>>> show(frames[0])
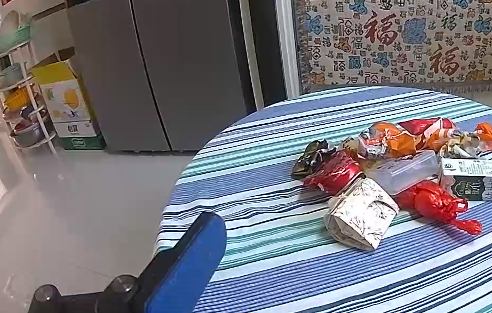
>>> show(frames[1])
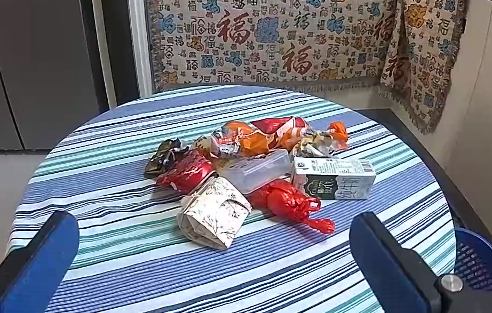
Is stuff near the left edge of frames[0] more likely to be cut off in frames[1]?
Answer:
yes
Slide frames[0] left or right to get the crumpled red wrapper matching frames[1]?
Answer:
left
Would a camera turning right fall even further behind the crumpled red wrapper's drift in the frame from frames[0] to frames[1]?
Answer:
yes
